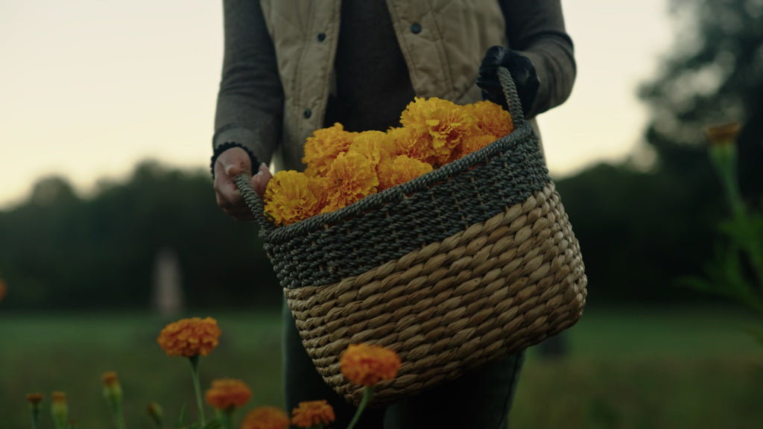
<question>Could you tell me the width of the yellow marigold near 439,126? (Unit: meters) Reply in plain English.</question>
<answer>Best guess: 0.08 m.</answer>
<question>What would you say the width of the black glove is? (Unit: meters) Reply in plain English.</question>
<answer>Just about 0.09 m.</answer>
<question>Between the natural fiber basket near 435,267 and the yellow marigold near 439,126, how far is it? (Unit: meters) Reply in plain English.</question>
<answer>Straight line: 0.20 m.</answer>
